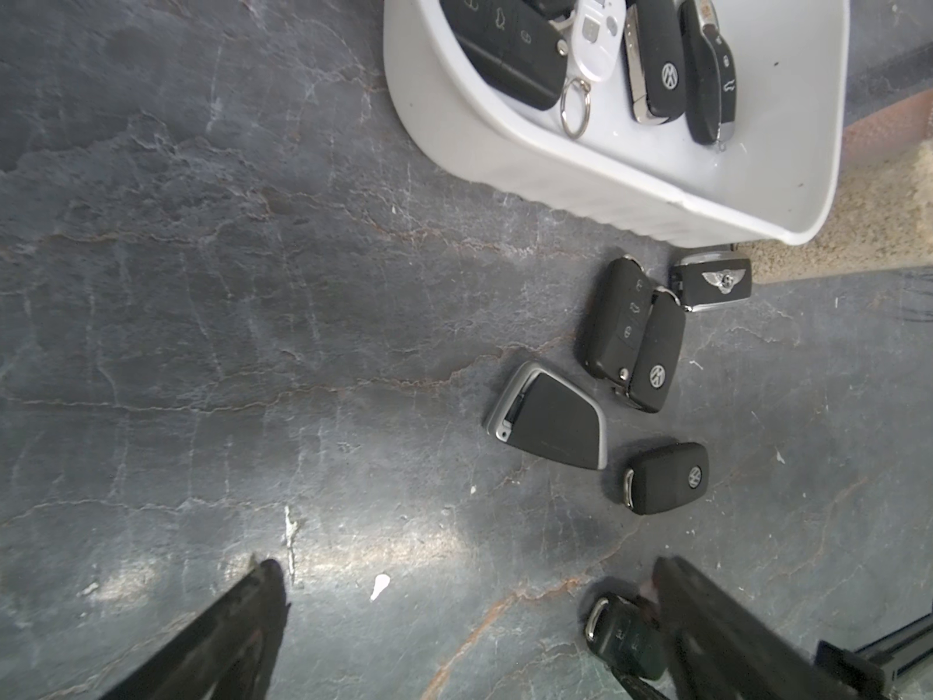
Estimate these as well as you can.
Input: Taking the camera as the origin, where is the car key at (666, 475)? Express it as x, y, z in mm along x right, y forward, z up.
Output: (118, 234, -68)
